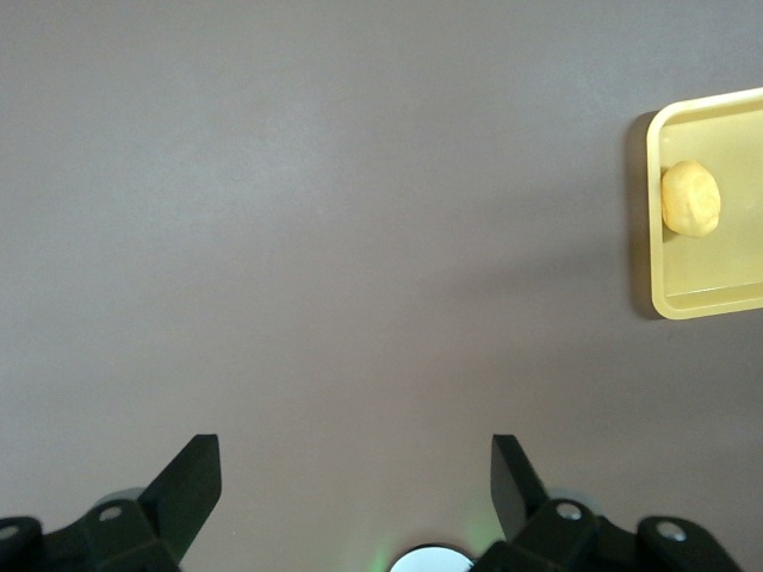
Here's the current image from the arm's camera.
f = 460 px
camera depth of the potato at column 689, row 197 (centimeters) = 53
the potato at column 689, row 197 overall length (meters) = 0.09
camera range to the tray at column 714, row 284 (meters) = 0.59
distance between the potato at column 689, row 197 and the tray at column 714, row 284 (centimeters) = 14
